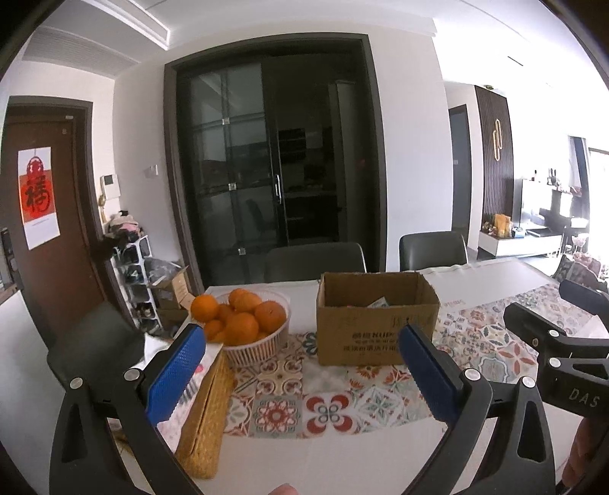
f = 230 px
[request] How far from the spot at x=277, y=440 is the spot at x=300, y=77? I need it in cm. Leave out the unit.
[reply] 199.7
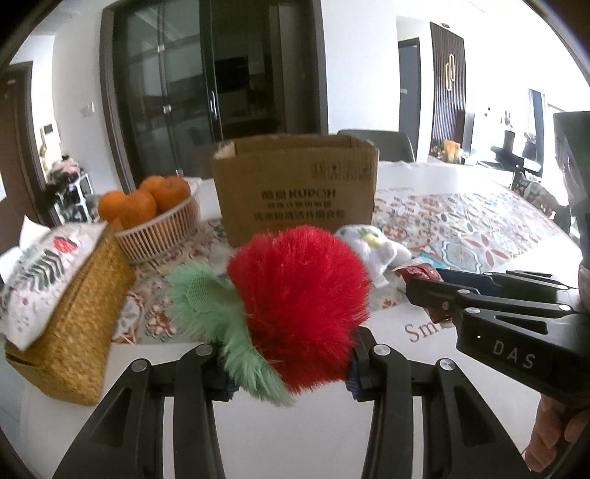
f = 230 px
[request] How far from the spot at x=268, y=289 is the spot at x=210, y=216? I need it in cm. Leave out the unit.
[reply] 43.4
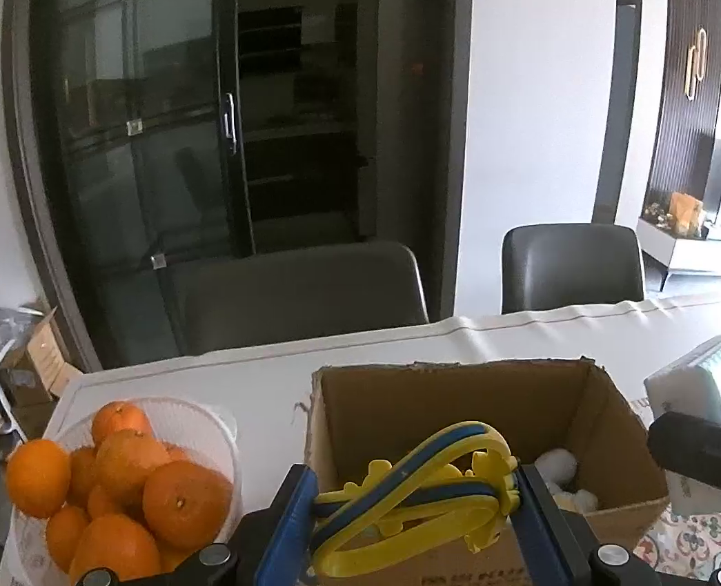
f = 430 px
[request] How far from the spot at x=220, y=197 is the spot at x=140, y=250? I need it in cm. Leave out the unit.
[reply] 36.3
